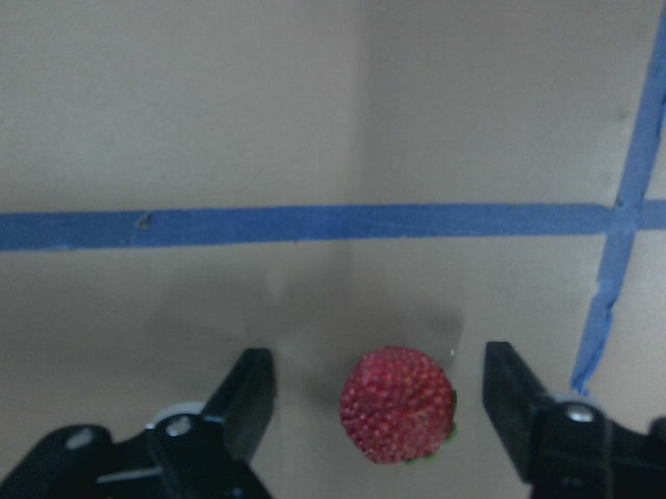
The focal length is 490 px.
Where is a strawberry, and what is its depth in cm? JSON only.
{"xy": [399, 395], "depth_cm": 12.1}
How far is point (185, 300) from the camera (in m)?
0.131
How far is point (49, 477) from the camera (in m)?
0.088
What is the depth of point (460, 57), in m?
0.121
